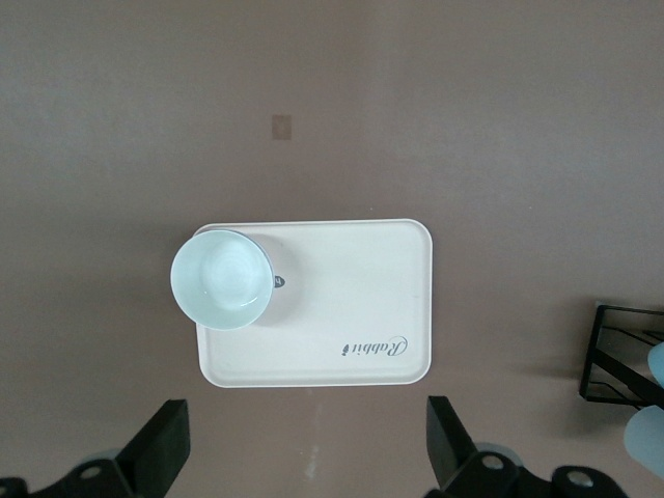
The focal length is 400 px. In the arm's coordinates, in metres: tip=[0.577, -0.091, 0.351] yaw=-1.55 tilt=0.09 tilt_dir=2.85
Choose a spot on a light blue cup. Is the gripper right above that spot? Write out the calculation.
Light blue cup: at (222, 275)
Where the gripper would land: (335, 253)
Error right in the picture ≈ -0.143 m
Error up in the picture ≈ -0.023 m
Picture right, in the arm's axes = (cos(yaw), sin(yaw)) = (cos(-1.55), sin(-1.55)) = (0.021, -1.000)
Picture up, in the arm's axes = (-sin(yaw), cos(yaw)) = (1.000, 0.021)
Move = error right * picture right + error up * picture up = -0.143 * (0.021, -1.000) + (-0.023) * (1.000, 0.021) = (-0.026, 0.143) m
Goal = tip + move = (0.577, -0.091) + (-0.026, 0.143) = (0.551, 0.052) m
Length of the move = sqrt((-0.026)^2 + 0.143^2) = 0.145 m
Lined up (within 0.02 m)? 0.145 >= 0.02, so no
